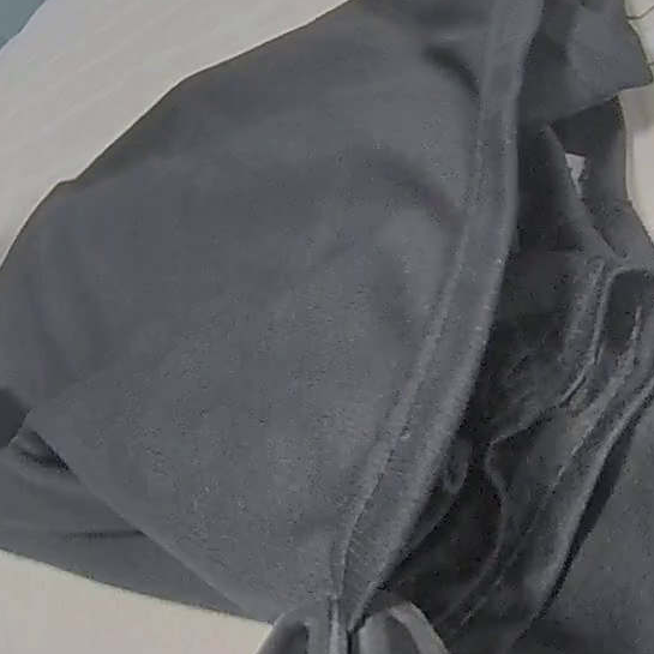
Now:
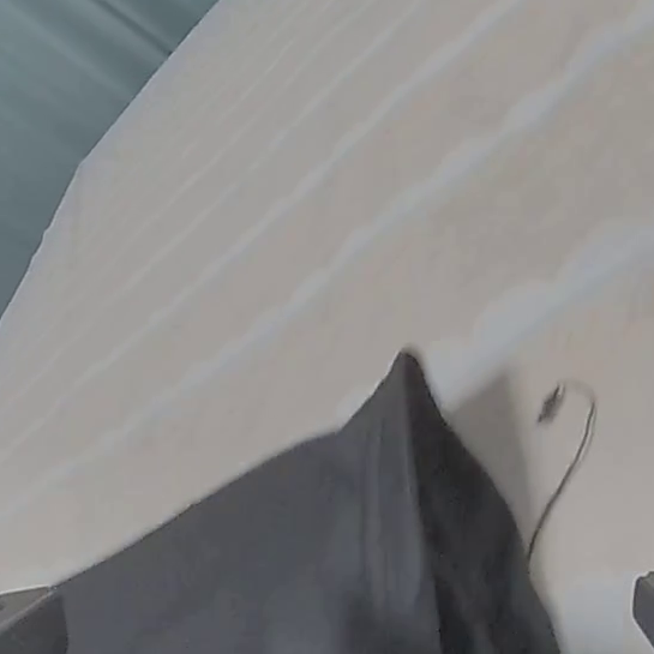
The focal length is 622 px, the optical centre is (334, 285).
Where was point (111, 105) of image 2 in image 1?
out of view
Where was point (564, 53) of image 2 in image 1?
out of view
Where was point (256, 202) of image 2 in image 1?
out of view
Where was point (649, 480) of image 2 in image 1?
out of view
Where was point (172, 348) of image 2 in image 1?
out of view
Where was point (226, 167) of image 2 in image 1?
out of view
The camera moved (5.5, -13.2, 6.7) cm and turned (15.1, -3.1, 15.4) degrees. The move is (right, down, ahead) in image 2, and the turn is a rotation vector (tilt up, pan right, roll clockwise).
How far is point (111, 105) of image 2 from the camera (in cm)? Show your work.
In image 1: out of view, so can't triangulate
Estimated depth ≈ 165.0 cm
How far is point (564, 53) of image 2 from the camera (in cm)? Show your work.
In image 1: out of view, so can't triangulate
Estimated depth ≈ 20.0 cm
